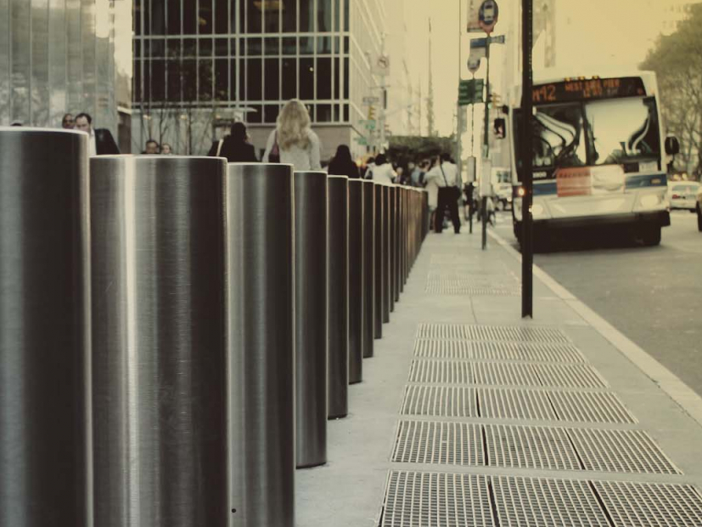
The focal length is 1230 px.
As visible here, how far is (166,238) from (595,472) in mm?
2484

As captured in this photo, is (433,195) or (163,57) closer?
(433,195)

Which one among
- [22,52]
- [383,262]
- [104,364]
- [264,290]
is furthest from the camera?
[22,52]

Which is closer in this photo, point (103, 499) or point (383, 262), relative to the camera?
point (103, 499)

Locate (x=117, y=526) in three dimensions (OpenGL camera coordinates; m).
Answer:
(-0.51, -0.58, -2.71)

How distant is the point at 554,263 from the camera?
18.8 meters

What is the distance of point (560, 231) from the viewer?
27299 mm

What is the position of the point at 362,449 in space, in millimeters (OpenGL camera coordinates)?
(46, -717, -4773)

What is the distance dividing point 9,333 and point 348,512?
2222 mm

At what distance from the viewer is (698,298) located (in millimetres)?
12458

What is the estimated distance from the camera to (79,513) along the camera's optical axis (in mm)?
1957

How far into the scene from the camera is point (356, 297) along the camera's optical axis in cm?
617

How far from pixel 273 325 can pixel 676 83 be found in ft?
238

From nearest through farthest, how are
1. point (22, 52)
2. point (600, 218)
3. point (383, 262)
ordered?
point (383, 262), point (600, 218), point (22, 52)

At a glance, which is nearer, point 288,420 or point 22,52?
point 288,420

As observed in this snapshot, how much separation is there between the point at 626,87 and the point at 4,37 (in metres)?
13.8

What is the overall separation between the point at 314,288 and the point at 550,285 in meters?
9.59

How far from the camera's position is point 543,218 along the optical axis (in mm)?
22794

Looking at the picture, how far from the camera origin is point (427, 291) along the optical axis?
41.6 ft

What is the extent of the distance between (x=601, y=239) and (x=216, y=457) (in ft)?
81.1

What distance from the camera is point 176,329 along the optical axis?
2.56m

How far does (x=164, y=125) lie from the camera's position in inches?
2297

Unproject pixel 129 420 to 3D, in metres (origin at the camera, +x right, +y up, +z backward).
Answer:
(-0.47, -0.33, -2.64)
